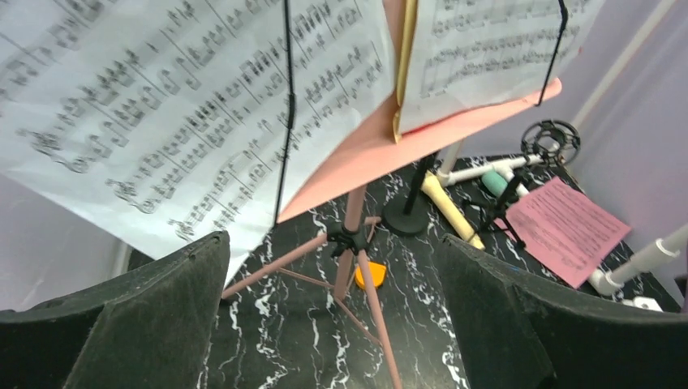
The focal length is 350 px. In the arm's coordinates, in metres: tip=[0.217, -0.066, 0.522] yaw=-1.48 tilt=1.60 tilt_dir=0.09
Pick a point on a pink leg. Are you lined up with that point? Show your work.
Pink leg: at (373, 303)
Where the gripper would land, going straight down: below the image
Gap right in the image ≈ 0.081 m
Gap up in the image ≈ 0.126 m
Image right, in the arm's axes = (cos(yaw), sin(yaw)) = (cos(-1.48), sin(-1.48)) = (0.091, -0.996)
Image up, in the arm's axes = (-sin(yaw), cos(yaw)) = (0.996, 0.091)
Move = gap right · image right + gap up · image up = 0.081 · (0.091, -0.996) + 0.126 · (0.996, 0.091) = (0.133, -0.069) m
New position = tip + move = (0.217, -0.066) + (0.133, -0.069) = (0.350, -0.135) m
Distance to move = √(0.133² + (-0.069)²) = 0.150 m
Lined up (within 0.02 m)? 0.150 ≥ 0.02, so no
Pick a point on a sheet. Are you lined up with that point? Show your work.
Sheet: at (144, 81)
Where the gripper would land, going straight down: below the image
Gap right in the image ≈ -0.093 m
Gap up in the image ≈ 0.067 m
Image right, in the arm's axes = (cos(yaw), sin(yaw)) = (cos(-1.48), sin(-1.48)) = (0.091, -0.996)
Image up, in the arm's axes = (-sin(yaw), cos(yaw)) = (0.996, 0.091)
Move = gap right · image right + gap up · image up = -0.093 · (0.091, -0.996) + 0.067 · (0.996, 0.091) = (0.058, 0.099) m
New position = tip + move = (0.217, -0.066) + (0.058, 0.099) = (0.275, 0.033) m
Distance to move = √(0.058² + 0.099²) = 0.115 m
Lined up (within 0.02 m)? 0.115 ≥ 0.02, so no
